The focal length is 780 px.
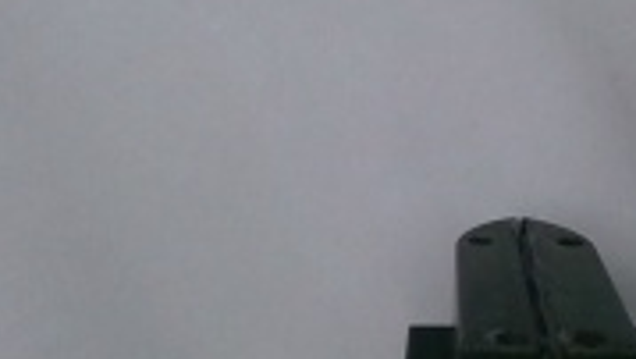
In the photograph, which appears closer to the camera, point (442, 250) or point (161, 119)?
point (442, 250)

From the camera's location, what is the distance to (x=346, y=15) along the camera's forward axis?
13.2 cm

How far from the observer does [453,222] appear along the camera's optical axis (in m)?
0.117

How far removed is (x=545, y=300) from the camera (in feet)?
0.260

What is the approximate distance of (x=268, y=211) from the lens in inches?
4.97

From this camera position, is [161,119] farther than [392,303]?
Yes

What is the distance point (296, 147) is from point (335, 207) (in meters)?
0.012

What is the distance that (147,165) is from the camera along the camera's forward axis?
135 millimetres

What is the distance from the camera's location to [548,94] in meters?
0.118

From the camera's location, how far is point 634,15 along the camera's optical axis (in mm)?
117

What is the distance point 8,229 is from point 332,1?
6.7 centimetres

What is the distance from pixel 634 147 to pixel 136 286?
0.081m

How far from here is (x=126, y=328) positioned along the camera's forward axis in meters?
0.128

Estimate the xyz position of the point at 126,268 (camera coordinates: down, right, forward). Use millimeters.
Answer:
(15, -30, 131)

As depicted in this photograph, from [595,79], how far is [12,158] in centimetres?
9.9

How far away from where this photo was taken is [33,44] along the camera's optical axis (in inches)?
5.82

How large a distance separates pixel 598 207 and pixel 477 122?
0.023 meters

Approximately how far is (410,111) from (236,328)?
44 mm

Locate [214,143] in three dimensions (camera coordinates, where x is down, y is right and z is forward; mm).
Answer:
(-6, -16, 132)

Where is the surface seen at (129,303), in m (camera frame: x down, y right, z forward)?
(0.020, -0.029, 0.129)
